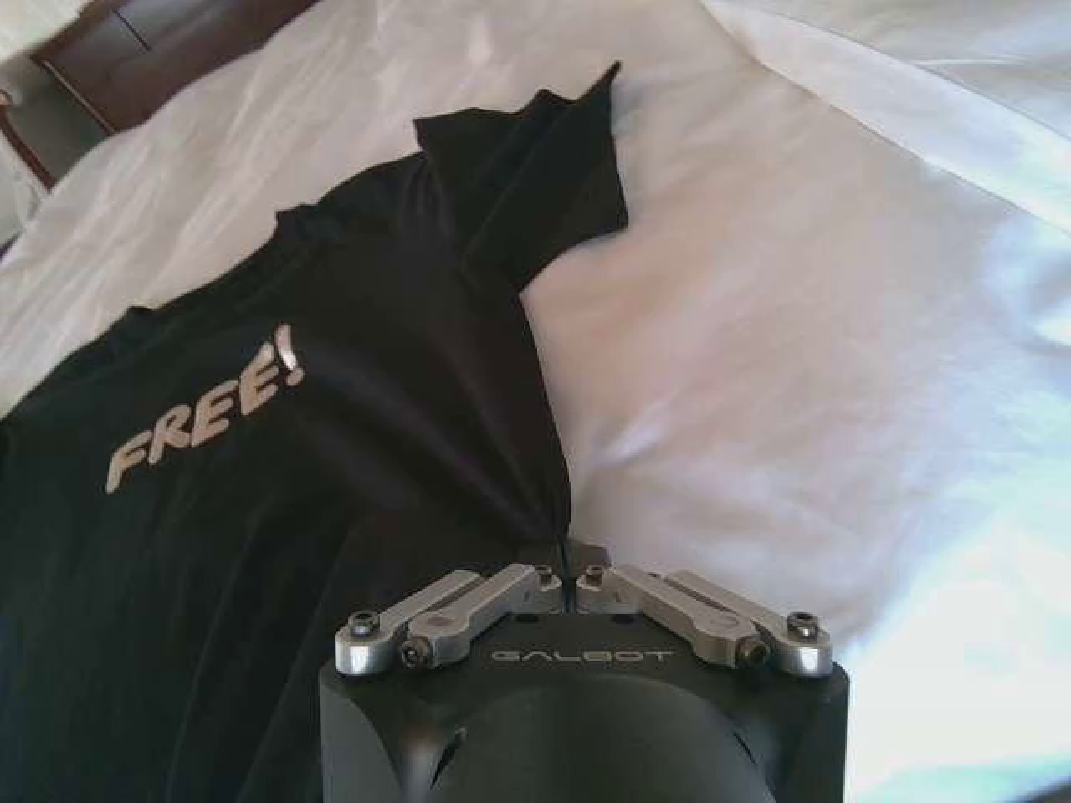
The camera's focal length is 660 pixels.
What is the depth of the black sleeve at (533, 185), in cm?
40.5
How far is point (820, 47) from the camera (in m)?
0.318
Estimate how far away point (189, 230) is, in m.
0.735
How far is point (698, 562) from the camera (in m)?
0.228
